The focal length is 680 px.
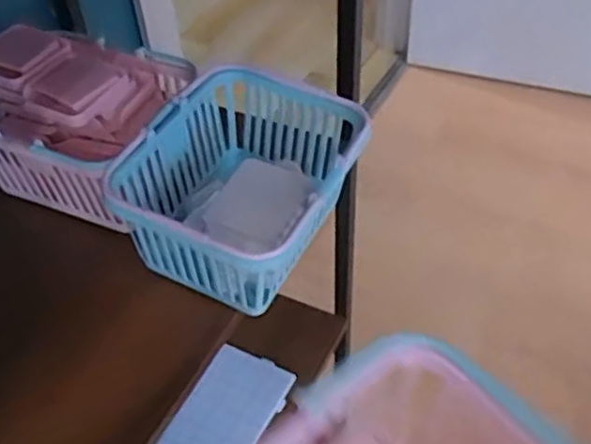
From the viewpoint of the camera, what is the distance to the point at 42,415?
40.5 centimetres

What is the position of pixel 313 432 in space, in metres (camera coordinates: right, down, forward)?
(0.006, 0.074, 0.241)

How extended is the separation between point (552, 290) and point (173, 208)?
88.4cm

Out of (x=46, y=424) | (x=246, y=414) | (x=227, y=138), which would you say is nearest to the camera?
(x=46, y=424)

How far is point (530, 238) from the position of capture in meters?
1.266

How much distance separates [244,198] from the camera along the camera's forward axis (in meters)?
0.429

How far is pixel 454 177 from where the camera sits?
1.355m

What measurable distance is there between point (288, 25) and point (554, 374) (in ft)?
3.453

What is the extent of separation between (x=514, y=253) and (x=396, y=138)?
0.333m

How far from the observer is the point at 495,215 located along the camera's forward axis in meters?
1.308

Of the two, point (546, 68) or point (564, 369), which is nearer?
point (564, 369)

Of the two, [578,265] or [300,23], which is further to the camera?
[300,23]

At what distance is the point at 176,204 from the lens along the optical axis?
1.596 feet

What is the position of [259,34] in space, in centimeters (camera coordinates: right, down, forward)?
(-8.8, -46.0, 167.4)

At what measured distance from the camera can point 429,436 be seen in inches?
11.83

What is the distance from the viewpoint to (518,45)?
1.453 metres

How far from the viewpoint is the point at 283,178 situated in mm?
439

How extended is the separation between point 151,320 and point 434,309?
81.2 cm

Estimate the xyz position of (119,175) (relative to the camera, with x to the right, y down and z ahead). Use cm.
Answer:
(-10.9, -2.9, 42.4)

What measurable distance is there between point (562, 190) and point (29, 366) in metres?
1.154

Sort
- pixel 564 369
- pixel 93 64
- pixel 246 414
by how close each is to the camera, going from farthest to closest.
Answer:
pixel 564 369, pixel 246 414, pixel 93 64

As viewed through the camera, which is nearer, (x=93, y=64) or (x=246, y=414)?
(x=93, y=64)

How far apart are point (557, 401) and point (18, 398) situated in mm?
850
